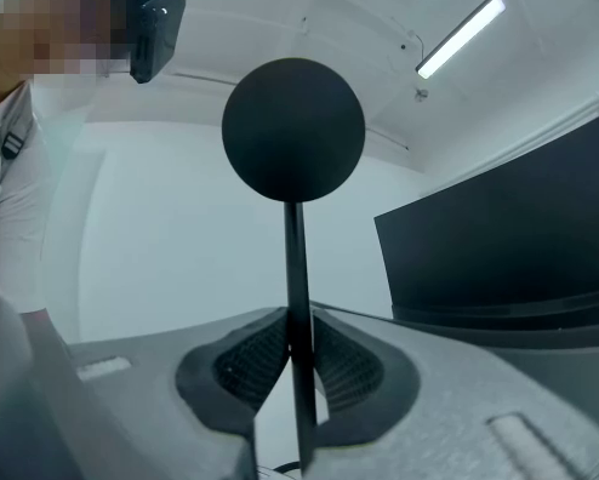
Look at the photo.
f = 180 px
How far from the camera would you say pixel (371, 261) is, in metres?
about 1.788 metres
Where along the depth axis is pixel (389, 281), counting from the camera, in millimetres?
about 431 millimetres
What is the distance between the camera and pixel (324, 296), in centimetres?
about 150.6 centimetres
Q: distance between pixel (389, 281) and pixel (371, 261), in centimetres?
about 145.1 centimetres
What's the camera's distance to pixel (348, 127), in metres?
about 0.098 metres
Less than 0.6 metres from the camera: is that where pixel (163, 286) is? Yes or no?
no
